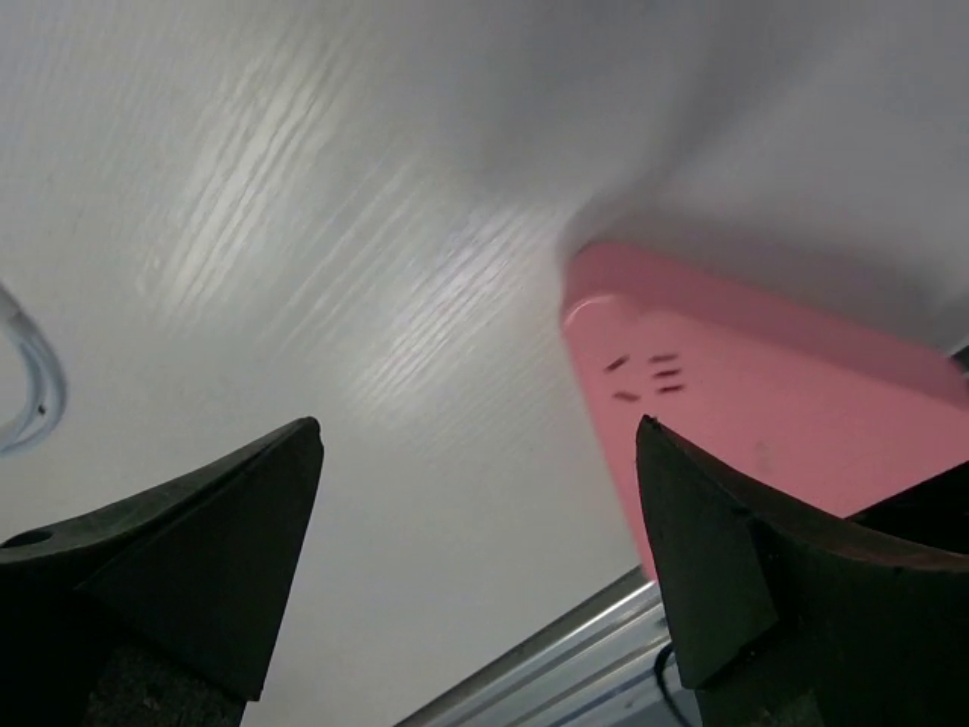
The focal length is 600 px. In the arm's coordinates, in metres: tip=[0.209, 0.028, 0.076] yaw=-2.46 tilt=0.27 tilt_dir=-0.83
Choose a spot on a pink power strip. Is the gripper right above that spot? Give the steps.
Pink power strip: pixel (839, 412)
Going straight down, the gripper lands at: (486, 298)
Offset right in the picture: about 0.110 m
Offset up in the picture: about -0.017 m
Picture right, in the arm's axes = (cos(yaw), sin(yaw)) = (cos(-2.46), sin(-2.46)) = (-0.777, -0.630)
Picture up, in the arm's axes = (-sin(yaw), cos(yaw)) = (0.630, -0.777)
Move = offset right * picture right + offset up * picture up = 0.110 * (-0.777, -0.630) + (-0.017) * (0.630, -0.777) = (-0.096, -0.056) m
Goal = tip + move = (0.209, 0.028) + (-0.096, -0.056) = (0.113, -0.028) m
Length of the move = sqrt((-0.096)^2 + (-0.056)^2) = 0.111 m
Lined up (within 0.02 m)? 0.111 >= 0.02, so no
